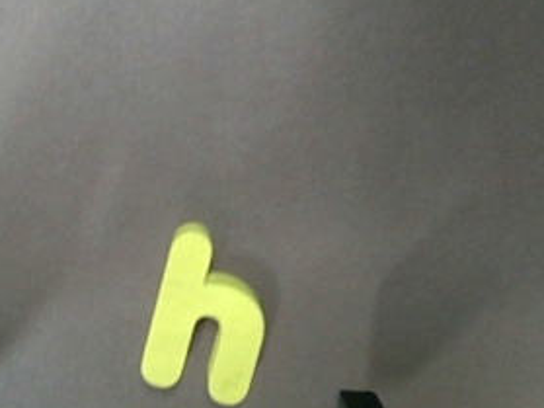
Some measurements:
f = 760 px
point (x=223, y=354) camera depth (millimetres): 159
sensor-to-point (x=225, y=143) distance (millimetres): 160
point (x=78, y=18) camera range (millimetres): 153
